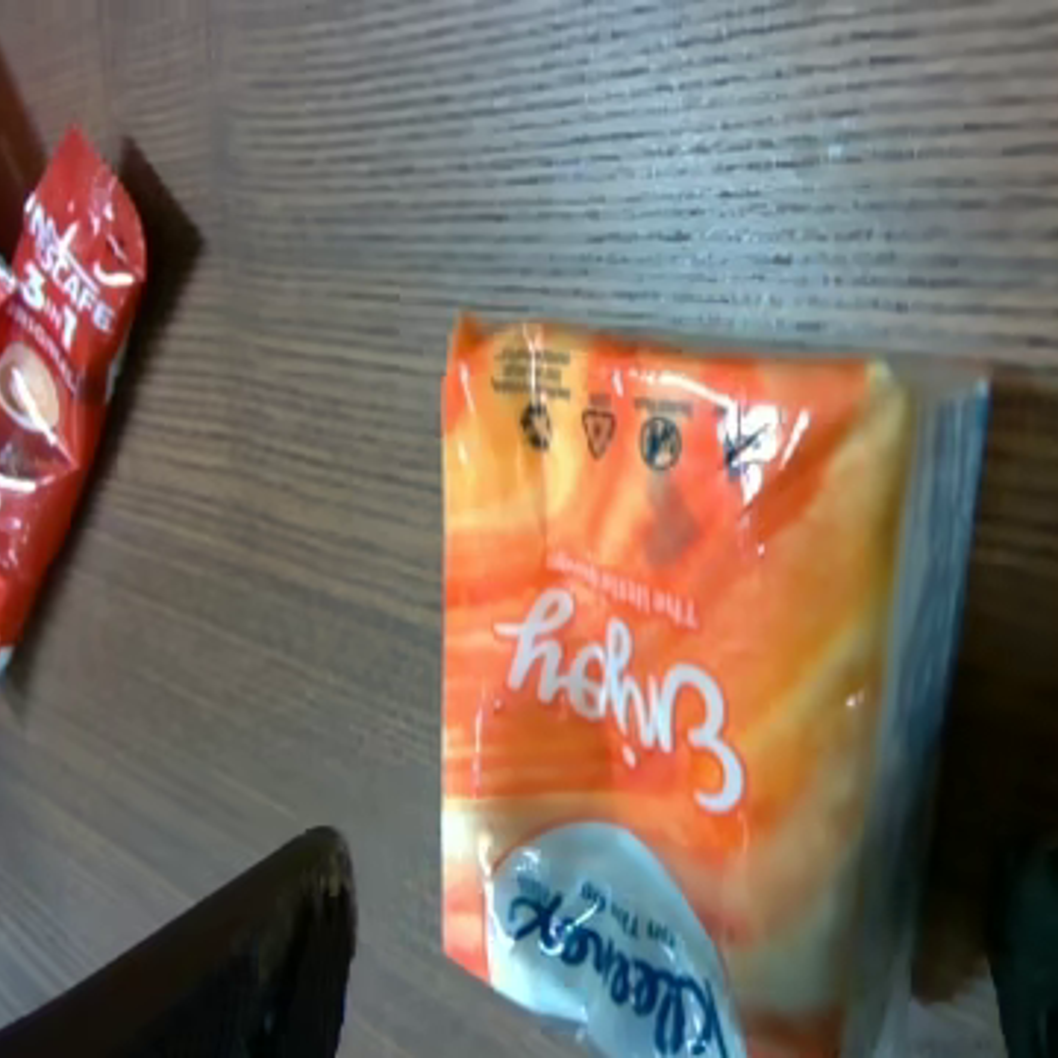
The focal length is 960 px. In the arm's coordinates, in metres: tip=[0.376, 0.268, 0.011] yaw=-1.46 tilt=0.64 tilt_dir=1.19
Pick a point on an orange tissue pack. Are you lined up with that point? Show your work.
Orange tissue pack: at (668, 692)
Where the gripper would land if it went straight down: (670, 876)
Offset right in the image ≈ 0.009 m
Offset up in the image ≈ 0.025 m
Image right, in the arm's axes = (cos(yaw), sin(yaw)) = (cos(-1.46), sin(-1.46)) = (0.111, -0.994)
Image up, in the arm's axes = (-sin(yaw), cos(yaw)) = (0.994, 0.111)
Move = offset right * image right + offset up * image up = 0.009 * (0.111, -0.994) + 0.025 * (0.994, 0.111) = (0.026, -0.006) m
New position = tip + move = (0.376, 0.268) + (0.026, -0.006) = (0.402, 0.262) m
Distance to move = sqrt(0.026^2 + (-0.006)^2) = 0.027 m
Lined up (within 0.02 m)? 0.027 >= 0.02, so no
